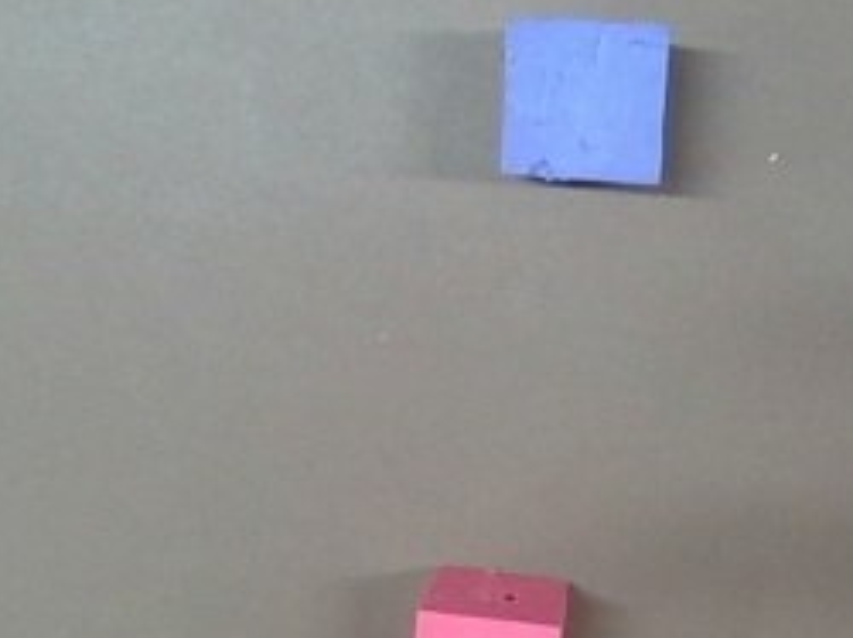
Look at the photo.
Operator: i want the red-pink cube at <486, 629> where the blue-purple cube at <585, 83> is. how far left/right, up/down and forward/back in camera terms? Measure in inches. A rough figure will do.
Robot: Right: 2 in, up: 8 in, back: 2 in
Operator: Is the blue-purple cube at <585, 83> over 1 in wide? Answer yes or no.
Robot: Yes
